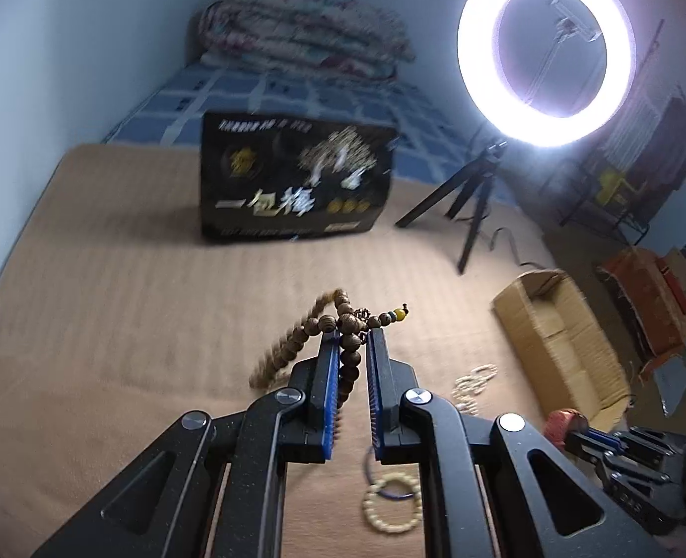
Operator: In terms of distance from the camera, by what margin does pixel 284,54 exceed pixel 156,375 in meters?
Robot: Approximately 0.562 metres
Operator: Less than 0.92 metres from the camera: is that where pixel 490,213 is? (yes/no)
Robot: Yes
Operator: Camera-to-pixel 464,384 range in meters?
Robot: Approximately 0.320 metres
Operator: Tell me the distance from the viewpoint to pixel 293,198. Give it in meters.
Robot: Approximately 0.338 metres
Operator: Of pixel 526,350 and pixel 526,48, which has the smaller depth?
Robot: Pixel 526,48
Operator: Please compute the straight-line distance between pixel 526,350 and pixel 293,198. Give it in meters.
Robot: Approximately 0.351 metres
